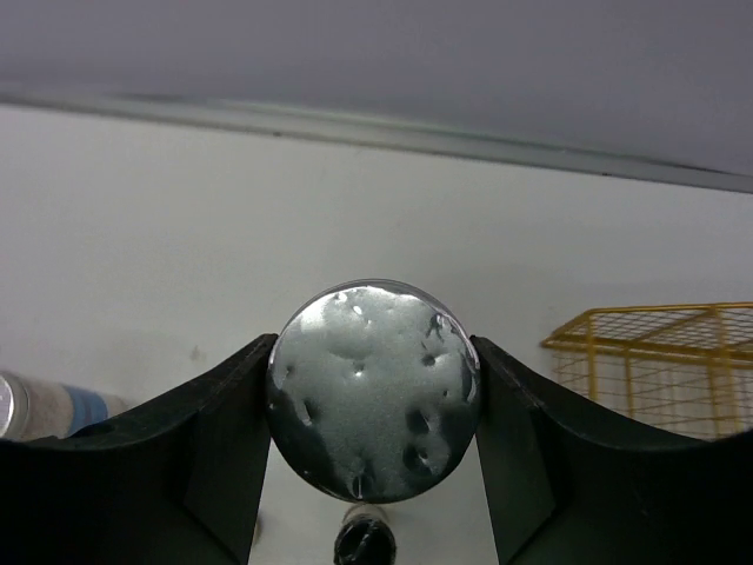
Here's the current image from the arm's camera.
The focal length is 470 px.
The silver lid at 374,381 lies at roughly 11.6 cm from the camera.
A grasp on the silver lid at 374,381 requires a jaw opening of about 5.4 cm.
